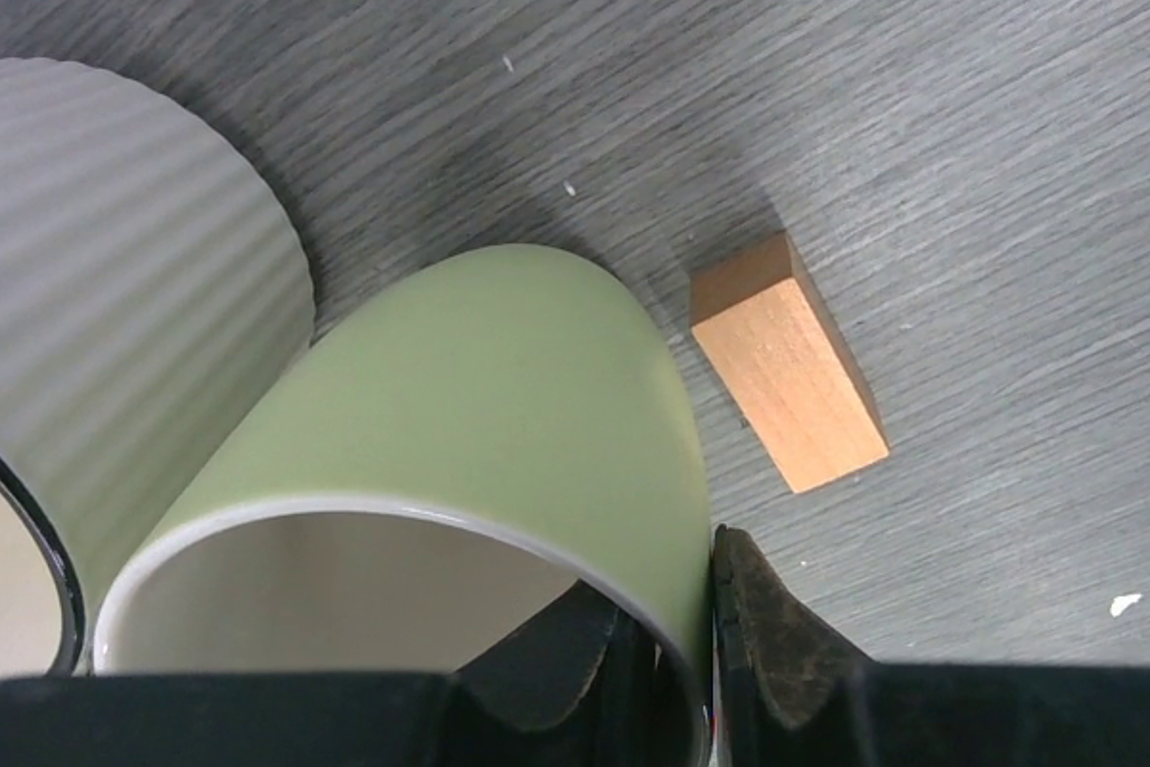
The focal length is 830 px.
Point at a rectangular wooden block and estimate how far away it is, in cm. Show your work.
Location: (769, 340)
Endpoints: (728, 261), (841, 475)
Size in the image = √((841 − 728)² + (475 − 261)²) = 242 px
Real size ≈ 5.4 cm
Depth = focal length × real size ÷ size in the image = 830 × 5.4 ÷ 242 = 18.5 cm
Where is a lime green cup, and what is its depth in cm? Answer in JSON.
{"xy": [459, 468], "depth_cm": 9.7}
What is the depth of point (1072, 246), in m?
0.182
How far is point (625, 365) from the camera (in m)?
0.138
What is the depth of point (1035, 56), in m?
0.160
